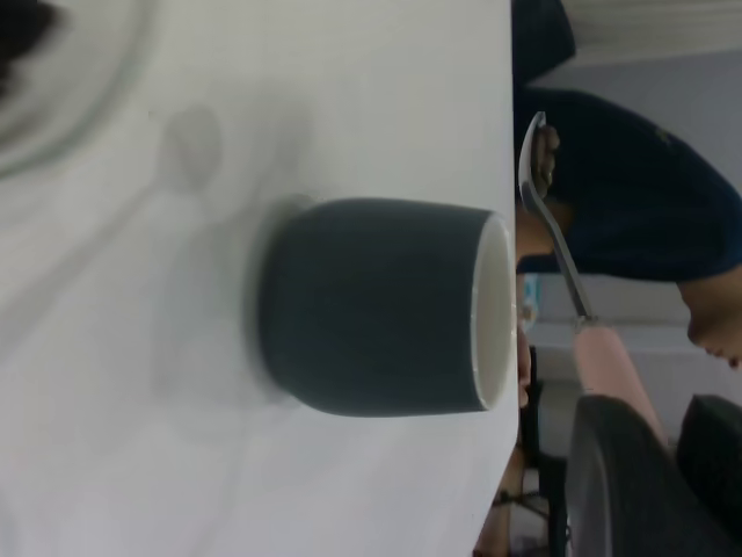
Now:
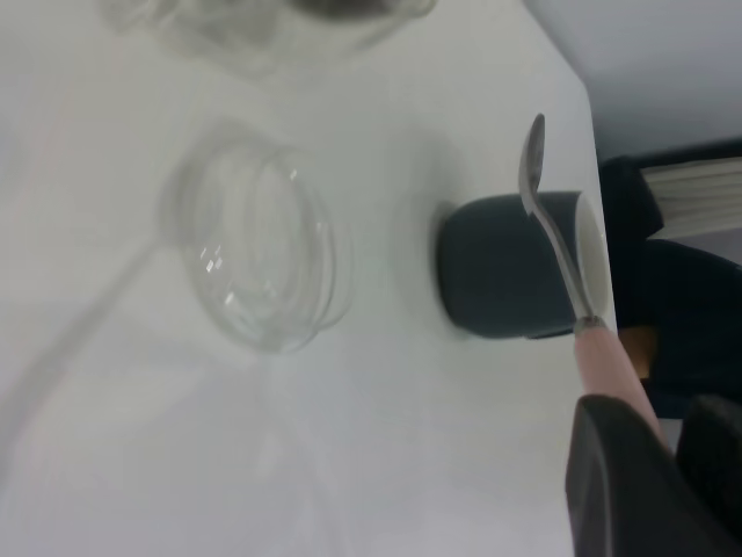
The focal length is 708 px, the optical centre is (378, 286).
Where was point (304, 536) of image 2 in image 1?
out of view
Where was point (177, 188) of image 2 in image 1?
out of view
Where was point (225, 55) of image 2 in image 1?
out of view
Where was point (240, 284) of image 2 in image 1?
out of view
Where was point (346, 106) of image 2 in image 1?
[26, 142]
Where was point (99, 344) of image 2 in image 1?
out of view
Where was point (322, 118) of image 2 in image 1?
out of view
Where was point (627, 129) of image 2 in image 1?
out of view
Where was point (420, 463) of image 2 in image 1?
out of view
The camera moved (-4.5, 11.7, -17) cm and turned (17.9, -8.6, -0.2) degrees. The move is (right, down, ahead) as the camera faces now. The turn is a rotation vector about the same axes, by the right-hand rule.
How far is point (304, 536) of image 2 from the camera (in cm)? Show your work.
Match in image 1: out of view, so can't triangulate
Estimated depth ≈ 29.2 cm
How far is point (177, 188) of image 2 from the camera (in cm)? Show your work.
Match in image 1: out of view, so can't triangulate
Estimated depth ≈ 25.4 cm
